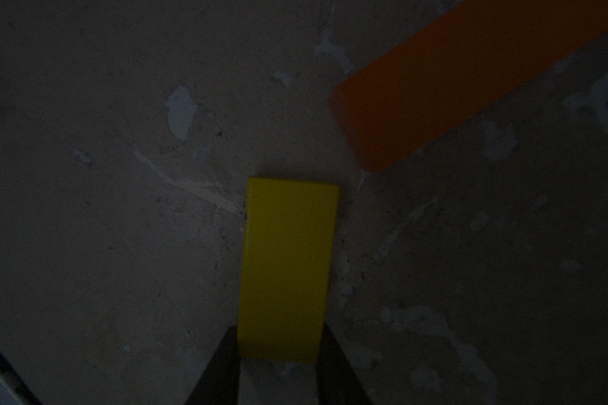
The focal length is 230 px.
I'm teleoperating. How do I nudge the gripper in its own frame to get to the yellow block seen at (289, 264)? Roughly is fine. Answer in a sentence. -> That's 5 millimetres to the right, 34 millimetres up and 2 millimetres forward.
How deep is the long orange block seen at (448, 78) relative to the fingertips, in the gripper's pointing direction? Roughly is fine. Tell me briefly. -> 16 millimetres or so.
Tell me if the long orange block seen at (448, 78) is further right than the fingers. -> Yep
